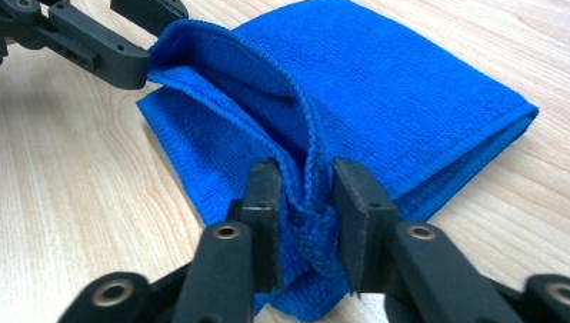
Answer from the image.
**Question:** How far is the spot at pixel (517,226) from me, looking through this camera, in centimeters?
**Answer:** approx. 12.7 cm

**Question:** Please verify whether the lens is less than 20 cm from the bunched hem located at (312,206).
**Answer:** yep

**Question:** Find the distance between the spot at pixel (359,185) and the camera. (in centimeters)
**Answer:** approx. 8.2 cm

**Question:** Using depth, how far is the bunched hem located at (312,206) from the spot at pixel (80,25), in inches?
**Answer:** approx. 4.8 in

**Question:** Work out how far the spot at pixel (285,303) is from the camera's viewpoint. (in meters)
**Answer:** approx. 0.097 m

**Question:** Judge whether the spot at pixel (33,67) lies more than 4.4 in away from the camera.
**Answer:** yep

